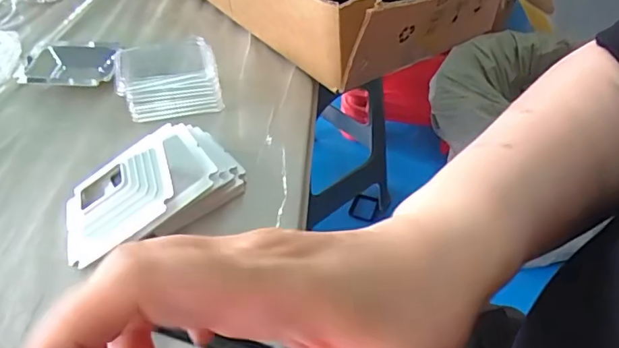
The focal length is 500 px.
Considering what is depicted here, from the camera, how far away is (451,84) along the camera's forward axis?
44.38 inches

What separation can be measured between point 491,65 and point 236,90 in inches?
37.71

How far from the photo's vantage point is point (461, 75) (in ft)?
3.714

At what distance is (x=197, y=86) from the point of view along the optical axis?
1.270ft

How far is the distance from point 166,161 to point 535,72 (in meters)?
1.247

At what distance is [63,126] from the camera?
1.252 feet

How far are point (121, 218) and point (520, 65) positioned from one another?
1197mm

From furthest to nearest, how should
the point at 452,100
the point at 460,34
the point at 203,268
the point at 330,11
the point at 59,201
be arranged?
the point at 452,100
the point at 460,34
the point at 330,11
the point at 59,201
the point at 203,268

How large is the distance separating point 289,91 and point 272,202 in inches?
4.02

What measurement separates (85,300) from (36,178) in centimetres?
25.6

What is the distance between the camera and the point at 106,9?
20.10 inches

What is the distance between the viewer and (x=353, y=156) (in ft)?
4.459

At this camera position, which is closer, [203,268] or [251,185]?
[203,268]

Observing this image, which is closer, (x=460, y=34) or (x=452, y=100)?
(x=460, y=34)

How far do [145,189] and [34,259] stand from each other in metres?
0.082

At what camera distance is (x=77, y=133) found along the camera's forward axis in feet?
1.237

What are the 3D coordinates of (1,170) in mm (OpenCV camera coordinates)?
(-215, -3, 350)

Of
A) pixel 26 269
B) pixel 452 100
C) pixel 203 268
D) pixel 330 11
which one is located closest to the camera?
pixel 203 268

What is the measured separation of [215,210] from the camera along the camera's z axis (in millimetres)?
324

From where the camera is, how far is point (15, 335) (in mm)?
261

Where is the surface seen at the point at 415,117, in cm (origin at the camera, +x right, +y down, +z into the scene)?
(29.1, -15.5, 138.6)

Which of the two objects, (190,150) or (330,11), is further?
(330,11)

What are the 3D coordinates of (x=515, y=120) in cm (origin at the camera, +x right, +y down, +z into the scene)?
(10.2, -2.7, 24.9)
